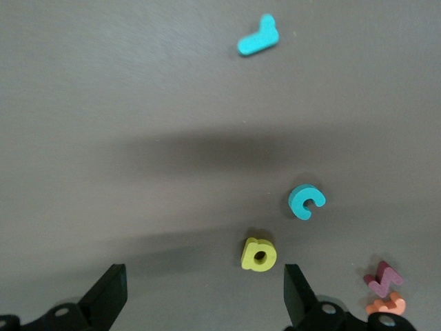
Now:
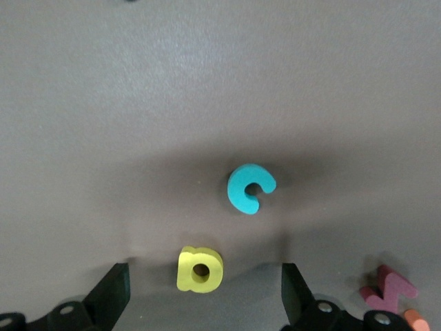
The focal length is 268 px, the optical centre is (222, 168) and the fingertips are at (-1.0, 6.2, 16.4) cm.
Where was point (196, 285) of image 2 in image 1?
[255, 266]
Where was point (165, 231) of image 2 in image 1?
[238, 225]
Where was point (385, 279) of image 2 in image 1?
[384, 271]
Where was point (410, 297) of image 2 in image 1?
[397, 284]
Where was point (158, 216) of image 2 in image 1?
[234, 214]
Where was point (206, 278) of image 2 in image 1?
[263, 261]
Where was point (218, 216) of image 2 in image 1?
[279, 219]
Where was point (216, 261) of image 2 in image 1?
[274, 250]
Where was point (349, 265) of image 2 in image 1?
[360, 259]
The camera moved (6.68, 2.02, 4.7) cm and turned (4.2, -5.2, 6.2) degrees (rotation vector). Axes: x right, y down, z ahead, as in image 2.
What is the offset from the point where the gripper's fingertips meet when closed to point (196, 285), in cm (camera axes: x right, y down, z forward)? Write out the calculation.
In image 1: (255, 266)
Lens distortion: small
Without the rotation = (255, 266) rotated by (-4.2, 5.2, -6.2) degrees = (293, 285)
Shift in x = 293 - 196 = 97 px
Pixels from centre = 293 - 222 = 71 px
Depth = (focal length * move right - pixels from centre * move ahead) / shift = (268 * 6.68 - 71 * 4.7) / 97 = (1790.24 - 333.7) / 97 = 1456.54 / 97 = 15.0 cm
Right of the camera = (x - centre x) * depth / focal length = (196 - 222) * 15.0 / 268 = -1.5 cm
Down from the camera = (y - centre y) * depth / focal length = (285 - 168) * 15.0 / 268 = 6.5 cm
Offset = (right, down, depth) - fingertips = (-1.5, 6.5, 15.0) - (-1.0, 6.2, 16.4) = (-0.5, 0.3, -1.4) cm
Between the fingers? yes
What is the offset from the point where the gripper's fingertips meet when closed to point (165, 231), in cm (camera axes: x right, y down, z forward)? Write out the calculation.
In image 1: (238, 225)
Lens distortion: small
Without the rotation = (238, 225) rotated by (-4.2, 5.2, -6.2) degrees = (270, 243)
Shift in x = 270 - 165 = 105 px
Pixels from centre = 270 - 222 = 48 px
Depth = (focal length * move right - pixels from centre * move ahead) / shift = (268 * 6.68 - 48 * 4.7) / 105 = (1790.24 - 225.6) / 105 = 1564.64 / 105 = 14.9 cm
Right of the camera = (x - centre x) * depth / focal length = (165 - 222) * 14.9 / 268 = -3.2 cm
Down from the camera = (y - centre y) * depth / focal length = (231 - 168) * 14.9 / 268 = 3.5 cm
Offset = (right, down, depth) - fingertips = (-3.2, 3.5, 14.9) - (-1.0, 6.2, 16.4) = (-2.2, -2.7, -1.5) cm
Between the fingers? no
